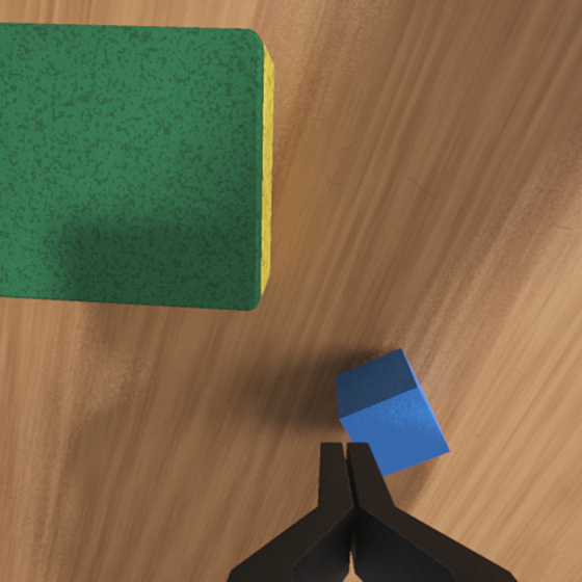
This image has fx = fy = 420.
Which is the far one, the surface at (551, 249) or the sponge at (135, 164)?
The surface at (551, 249)
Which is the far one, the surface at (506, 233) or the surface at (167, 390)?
The surface at (167, 390)
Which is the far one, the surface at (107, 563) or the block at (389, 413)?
The surface at (107, 563)
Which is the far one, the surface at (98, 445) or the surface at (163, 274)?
The surface at (98, 445)
